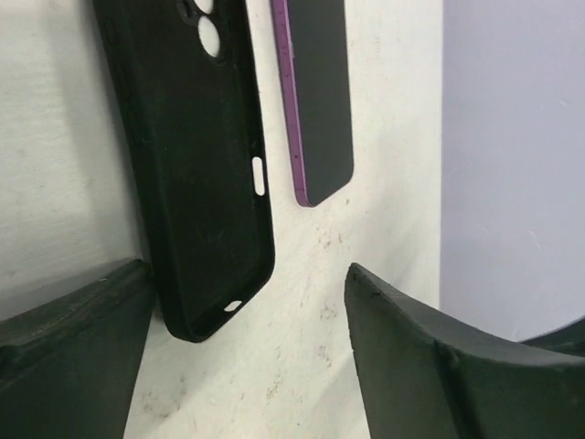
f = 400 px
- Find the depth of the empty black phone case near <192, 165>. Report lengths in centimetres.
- 15.9 centimetres.
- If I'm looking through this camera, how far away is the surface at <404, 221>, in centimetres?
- Roughly 43.9 centimetres from the viewpoint.
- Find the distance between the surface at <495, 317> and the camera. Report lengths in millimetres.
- Close to 648 millimetres.
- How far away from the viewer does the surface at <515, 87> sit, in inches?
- 21.4 inches, roughly.
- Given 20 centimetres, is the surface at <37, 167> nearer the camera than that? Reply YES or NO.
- YES.
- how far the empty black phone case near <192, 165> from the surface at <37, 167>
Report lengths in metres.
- Approximately 0.060 metres.
